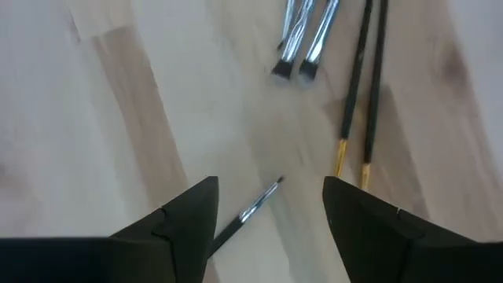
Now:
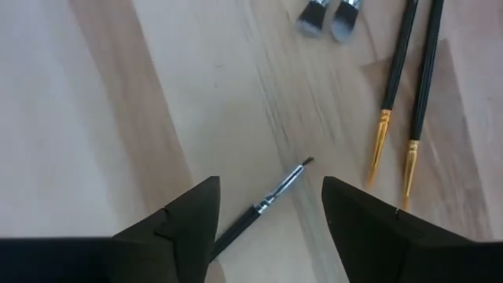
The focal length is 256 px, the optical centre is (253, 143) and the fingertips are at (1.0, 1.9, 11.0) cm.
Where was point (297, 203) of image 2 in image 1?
[275, 214]
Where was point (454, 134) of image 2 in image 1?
[400, 159]
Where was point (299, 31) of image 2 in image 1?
[272, 80]
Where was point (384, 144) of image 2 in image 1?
[343, 166]
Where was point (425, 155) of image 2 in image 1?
[377, 176]
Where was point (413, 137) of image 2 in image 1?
[366, 162]
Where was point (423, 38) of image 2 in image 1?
[370, 84]
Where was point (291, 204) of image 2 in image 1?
[270, 214]
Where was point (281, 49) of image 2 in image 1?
[260, 93]
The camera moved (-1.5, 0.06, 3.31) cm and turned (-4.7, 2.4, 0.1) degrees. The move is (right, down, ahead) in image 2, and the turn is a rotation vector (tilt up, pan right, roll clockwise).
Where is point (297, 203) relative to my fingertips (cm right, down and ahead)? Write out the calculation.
Same point in image 1: (275, 214)
Lens distortion: small
With the camera's turn undone = (275, 214) rotated by (4.7, -2.4, -0.1) degrees = (264, 192)
Parallax in x = 264 - 297 = -33 px
Pixels from centre = 264 - 253 = 11 px
Depth = (focal length × move right - pixels from centre × move ahead) / parallax = (256 × (-1.5) - 11 × 3.31) / (-33) = (-384 - 36.41) / (-33) = -420.41 / (-33) = 12.7 cm
Right of the camera = (x - centre x) × depth / focal length = (297 - 253) × 12.7 / 256 = 2.2 cm
Down from the camera = (y - centre y) × depth / focal length = (203 - 143) × 12.7 / 256 = 3.0 cm
From the fingertips = (right, down, depth) - fingertips = (2.2, 3.0, 12.7) - (1.0, 1.9, 11.0) = (1.2, 1.1, 1.7) cm
Would the fingertips close on that exact spot? maybe
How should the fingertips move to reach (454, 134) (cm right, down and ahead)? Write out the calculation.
Same point in image 1: (400, 159)
Lens distortion: small
With the camera's turn undone = (400, 159) rotated by (4.7, -2.4, -0.1) degrees = (386, 138)
Parallax in x = 386 - 454 = -68 px
Pixels from centre = 386 - 253 = 133 px
Depth = (focal length × move right - pixels from centre × move ahead) / parallax = (256 × (-1.5) - 133 × 3.31) / (-68) = (-384 - 440.23) / (-68) = -824.23 / (-68) = 12.1 cm
Right of the camera ≈ 9.7 cm
Down from the camera ≈ -0.5 cm
From the fingertips = (right, down, depth) - fingertips = (9.7, -0.5, 12.1) - (1.0, 1.9, 11.0) = (8.7, -2.4, 1.1) cm
Would the fingertips close on that exact spot? no
